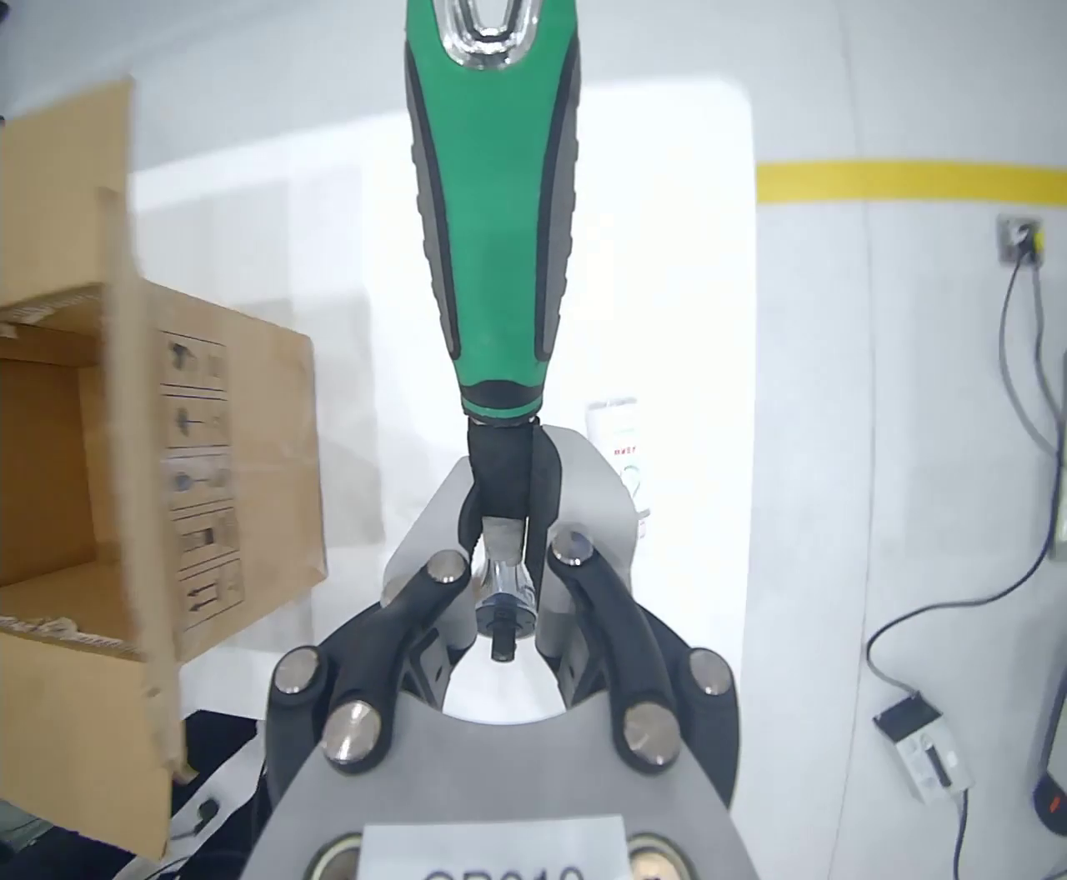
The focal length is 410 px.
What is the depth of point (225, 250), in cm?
38.3
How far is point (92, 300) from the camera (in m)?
0.23
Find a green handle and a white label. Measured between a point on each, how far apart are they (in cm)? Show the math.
Green handle: at (490, 96), depth ≈ 6.0 cm
White label: at (553, 847), depth ≈ 4.9 cm
Offset across the image ≈ 10.5 cm
Depth offset = 6.0 − 4.9 = 1.1 cm
Distance = √(offset across the image² + depth offset²) = √(10.5² + 1.1²) = 10.6 cm
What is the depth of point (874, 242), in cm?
86.1
